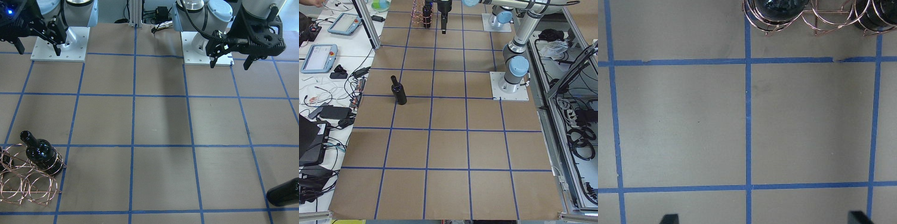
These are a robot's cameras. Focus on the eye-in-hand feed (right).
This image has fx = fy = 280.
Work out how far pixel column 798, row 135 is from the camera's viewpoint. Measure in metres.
Looks like 0.523 m.
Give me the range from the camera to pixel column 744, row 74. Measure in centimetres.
Looks like 50.2 cm.
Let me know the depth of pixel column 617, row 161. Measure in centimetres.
51.6 cm.
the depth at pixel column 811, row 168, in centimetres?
Looks like 53.3 cm.
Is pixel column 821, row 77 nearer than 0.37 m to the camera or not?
No.
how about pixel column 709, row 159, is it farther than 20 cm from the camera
Yes.
